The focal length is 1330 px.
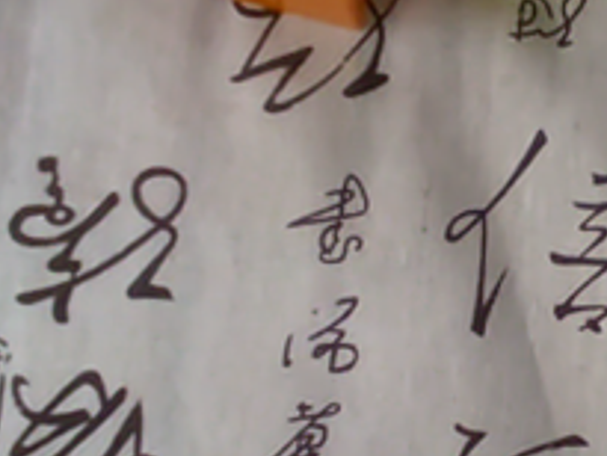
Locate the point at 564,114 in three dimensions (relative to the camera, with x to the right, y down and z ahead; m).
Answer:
(0.061, -0.028, 0.316)

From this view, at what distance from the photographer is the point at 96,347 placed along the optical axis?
0.324 m

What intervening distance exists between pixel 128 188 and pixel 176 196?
11 millimetres

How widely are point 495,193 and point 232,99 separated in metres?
0.066

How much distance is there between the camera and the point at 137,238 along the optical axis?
32.6 centimetres

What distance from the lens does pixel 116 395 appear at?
0.322 m

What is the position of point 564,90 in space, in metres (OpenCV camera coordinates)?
(0.062, -0.033, 0.317)

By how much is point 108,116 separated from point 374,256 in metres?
0.070

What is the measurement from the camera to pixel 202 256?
0.323 m

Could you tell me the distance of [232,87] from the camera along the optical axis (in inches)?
12.88

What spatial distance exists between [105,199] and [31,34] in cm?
4.2

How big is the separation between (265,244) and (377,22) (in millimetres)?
60

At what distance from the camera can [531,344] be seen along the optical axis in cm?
31.1

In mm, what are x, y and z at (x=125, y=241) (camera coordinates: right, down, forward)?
(-41, 3, 326)

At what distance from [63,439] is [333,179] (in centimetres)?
8.7

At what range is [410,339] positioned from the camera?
1.032 feet

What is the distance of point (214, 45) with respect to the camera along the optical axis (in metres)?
0.329

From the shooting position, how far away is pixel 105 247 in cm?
32.7
